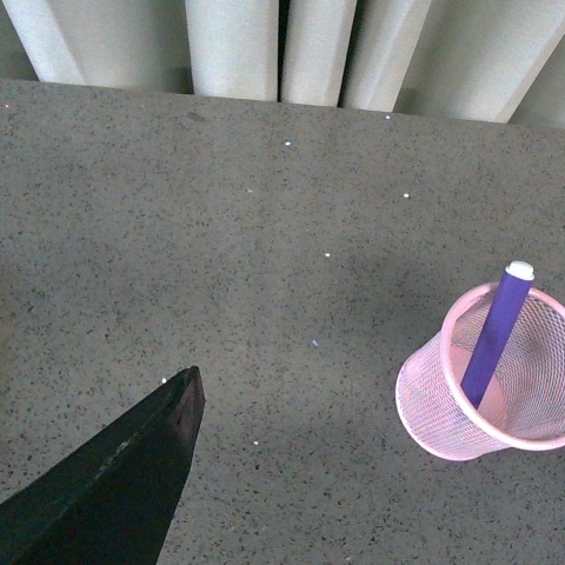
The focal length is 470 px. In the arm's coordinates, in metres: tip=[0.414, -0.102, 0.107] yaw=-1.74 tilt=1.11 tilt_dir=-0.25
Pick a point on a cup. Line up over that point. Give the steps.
Cup: pixel (440, 417)
Spot straight below the gripper: (295, 516)
Error right in the image ≈ 0.068 m
Error up in the image ≈ 0.042 m
Image right, in the arm's axes = (cos(yaw), sin(yaw)) = (cos(-1.74), sin(-1.74)) = (-0.168, -0.986)
Image up, in the arm's axes = (-sin(yaw), cos(yaw)) = (0.986, -0.168)
Move = error right × image right + error up × image up = 0.068 × (-0.168, -0.986) + 0.042 × (0.986, -0.168) = (0.030, -0.074) m
Goal = tip + move = (0.414, -0.102) + (0.030, -0.074) = (0.444, -0.176) m
Length of the move = √(0.030² + (-0.074)²) = 0.080 m
Lined up already (within 0.02 m)? 0.080 ≥ 0.02, so no
